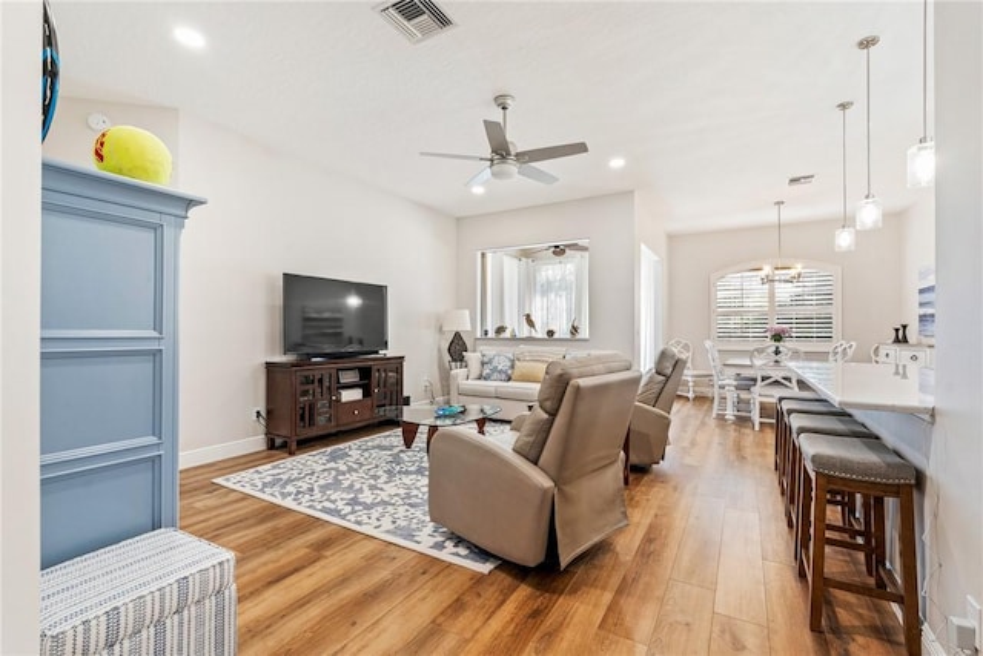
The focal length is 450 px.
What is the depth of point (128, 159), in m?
1.19
